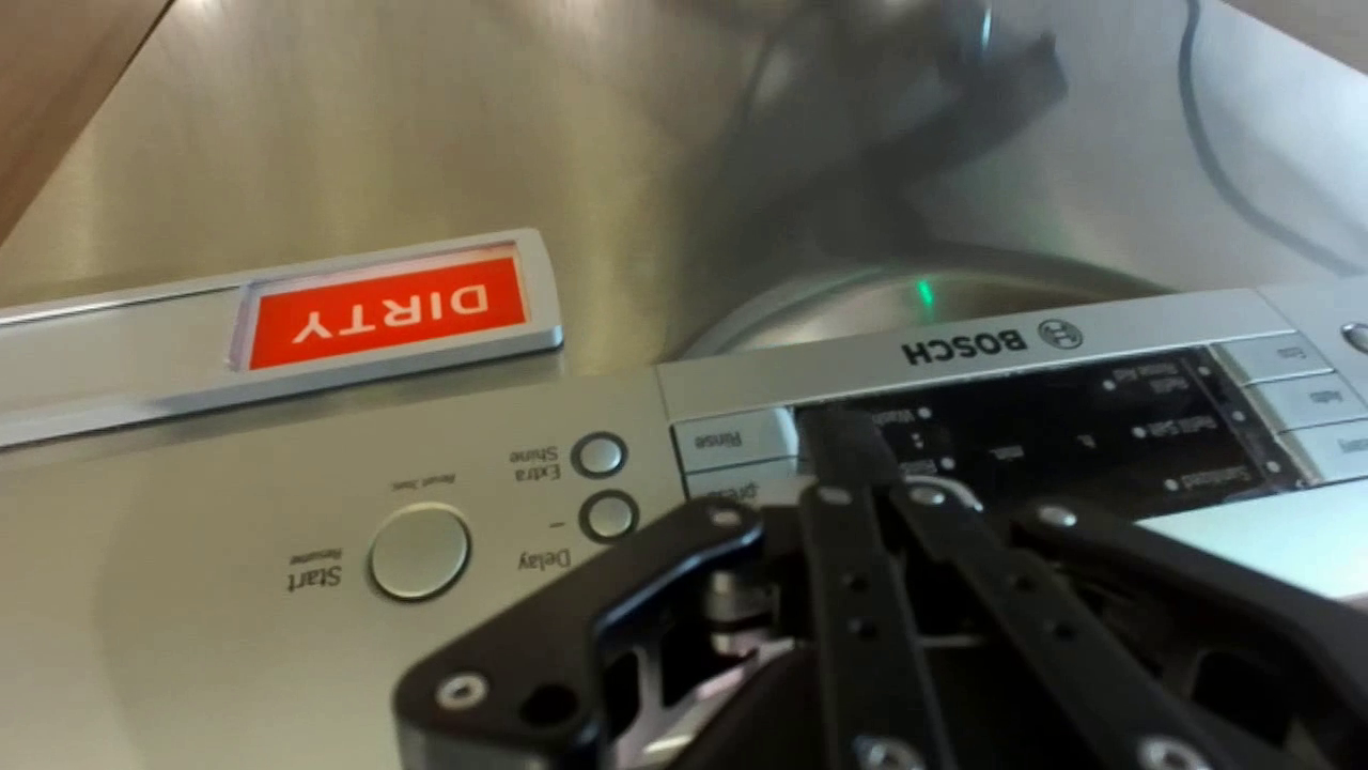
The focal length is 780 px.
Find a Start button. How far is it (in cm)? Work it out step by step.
Pixel: (421, 552)
Endpoints: (369, 552), (471, 552)
Size in pixels = 471 - 369 = 102 px
Real size ≈ 2.2 cm
Depth = focal length * real size / size in pixels = 780 * 2.2 / 102 = 16.8 cm
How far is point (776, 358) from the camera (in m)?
0.208
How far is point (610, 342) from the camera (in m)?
0.231
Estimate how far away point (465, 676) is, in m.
0.088
